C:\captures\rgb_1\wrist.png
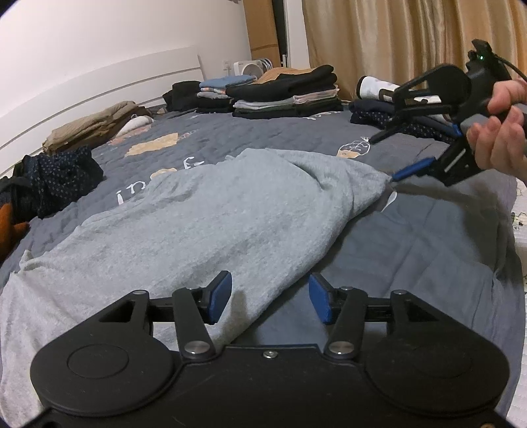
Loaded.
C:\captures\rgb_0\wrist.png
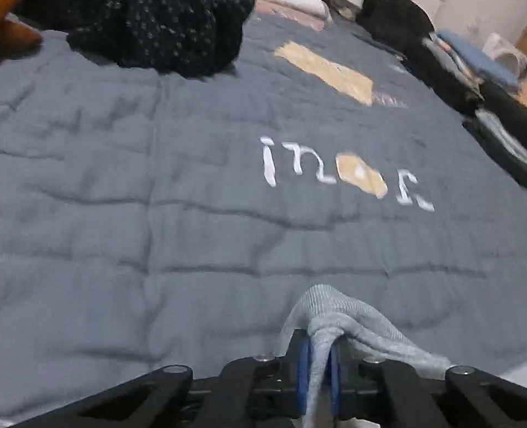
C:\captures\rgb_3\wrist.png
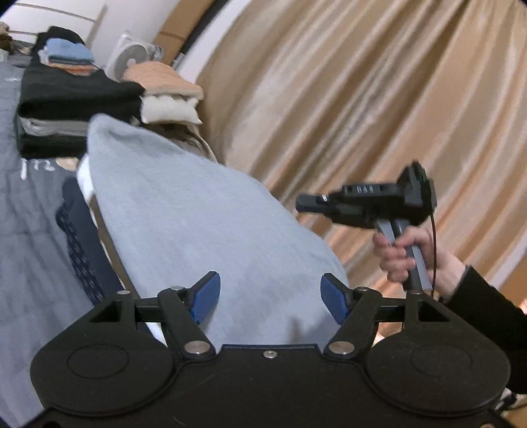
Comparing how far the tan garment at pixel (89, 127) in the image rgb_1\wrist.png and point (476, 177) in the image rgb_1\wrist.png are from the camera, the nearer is point (476, 177) in the image rgb_1\wrist.png.
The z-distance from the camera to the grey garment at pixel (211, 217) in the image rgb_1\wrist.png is 9.8 inches.
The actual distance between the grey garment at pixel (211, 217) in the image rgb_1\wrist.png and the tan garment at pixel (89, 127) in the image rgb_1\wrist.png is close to 50.0 inches.
